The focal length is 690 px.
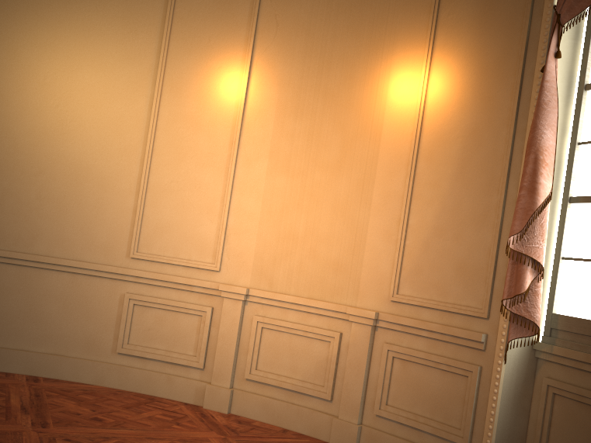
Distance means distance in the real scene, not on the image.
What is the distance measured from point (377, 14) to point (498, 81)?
1075 mm

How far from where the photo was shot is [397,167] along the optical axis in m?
4.38

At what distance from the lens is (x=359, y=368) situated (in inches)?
169

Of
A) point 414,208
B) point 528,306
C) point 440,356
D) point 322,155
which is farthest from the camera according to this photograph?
point 322,155

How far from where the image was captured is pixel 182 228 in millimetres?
5061

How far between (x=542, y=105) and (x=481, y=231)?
0.76 m

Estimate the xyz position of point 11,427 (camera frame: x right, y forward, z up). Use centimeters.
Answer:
(-156, 374, -113)

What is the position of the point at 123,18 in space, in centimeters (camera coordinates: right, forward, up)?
(-130, 522, 153)

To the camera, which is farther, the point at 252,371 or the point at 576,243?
the point at 252,371

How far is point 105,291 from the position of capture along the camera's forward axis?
5110 millimetres

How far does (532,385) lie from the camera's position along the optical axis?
378cm

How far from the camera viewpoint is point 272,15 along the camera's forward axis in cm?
501

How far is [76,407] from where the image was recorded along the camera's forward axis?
4.34 m

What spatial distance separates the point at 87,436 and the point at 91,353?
138 centimetres

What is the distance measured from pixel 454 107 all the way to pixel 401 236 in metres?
0.84

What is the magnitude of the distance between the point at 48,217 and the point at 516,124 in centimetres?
337

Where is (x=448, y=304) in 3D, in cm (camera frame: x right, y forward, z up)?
(88, 397, -48)

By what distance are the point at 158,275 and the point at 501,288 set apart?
248 centimetres

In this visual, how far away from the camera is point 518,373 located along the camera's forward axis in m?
3.74

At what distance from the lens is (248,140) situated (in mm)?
4977

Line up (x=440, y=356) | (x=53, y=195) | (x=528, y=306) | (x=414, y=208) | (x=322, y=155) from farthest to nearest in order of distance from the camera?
(x=53, y=195), (x=322, y=155), (x=414, y=208), (x=440, y=356), (x=528, y=306)

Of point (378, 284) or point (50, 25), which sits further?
point (50, 25)
